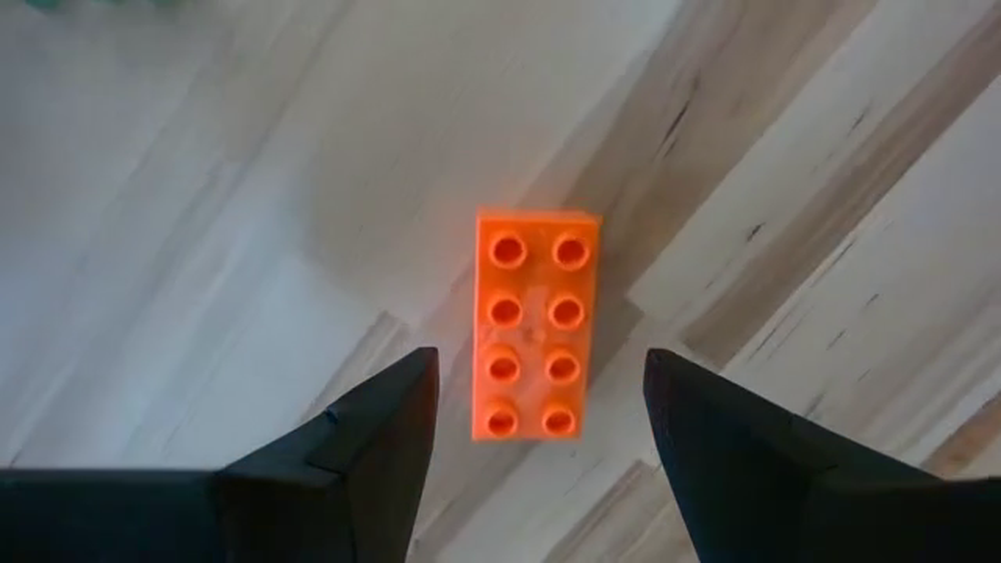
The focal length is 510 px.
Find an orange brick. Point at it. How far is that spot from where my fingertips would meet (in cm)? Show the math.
Where the fingertips would meet: at (550, 374), depth ≈ 11.0 cm
Orange brick: at (534, 327), depth ≈ 13.5 cm
Ahead = object depth − fingertip depth = 13.5 − 11.0 = 2.5 cm
Right of the fingertips ≈ -0.2 cm
Down from the fingertips ≈ -0.8 cm
Straight-line distance = √(ahead² + right² + down²) = √(2.5² + (-0.2)² + (-0.8)²) = 2.6 cm
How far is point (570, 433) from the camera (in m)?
0.14
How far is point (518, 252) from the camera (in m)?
0.13
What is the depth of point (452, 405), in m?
0.16
